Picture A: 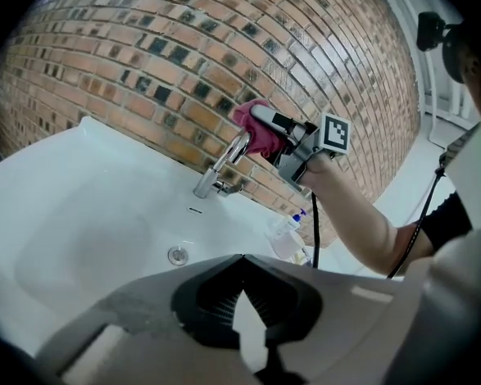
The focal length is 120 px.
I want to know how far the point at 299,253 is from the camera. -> I'd estimate 46.0 cm.
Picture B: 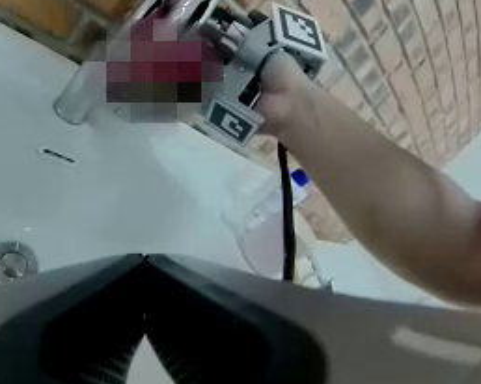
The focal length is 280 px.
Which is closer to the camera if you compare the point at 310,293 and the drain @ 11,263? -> The point at 310,293 is closer to the camera.
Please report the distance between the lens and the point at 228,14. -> Approximately 26.6 cm.
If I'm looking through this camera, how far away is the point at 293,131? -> Roughly 28.3 cm from the viewpoint.
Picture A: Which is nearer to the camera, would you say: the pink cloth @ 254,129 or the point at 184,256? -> The pink cloth @ 254,129 is closer to the camera.
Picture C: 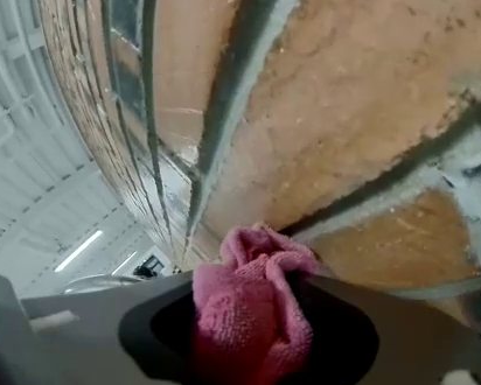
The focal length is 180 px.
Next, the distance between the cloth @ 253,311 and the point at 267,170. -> I get 6.3 cm.
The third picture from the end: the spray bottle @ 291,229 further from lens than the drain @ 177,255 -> Yes.
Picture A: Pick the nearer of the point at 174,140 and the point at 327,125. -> It's the point at 327,125.
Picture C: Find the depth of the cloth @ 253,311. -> It's roughly 7.1 cm from the lens.
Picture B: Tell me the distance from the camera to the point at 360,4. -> Roughly 41.1 cm.
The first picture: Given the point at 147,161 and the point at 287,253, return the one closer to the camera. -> That would be the point at 147,161.
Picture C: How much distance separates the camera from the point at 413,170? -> Close to 3.5 cm.
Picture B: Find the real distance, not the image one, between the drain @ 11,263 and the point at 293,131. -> Close to 35.3 cm.
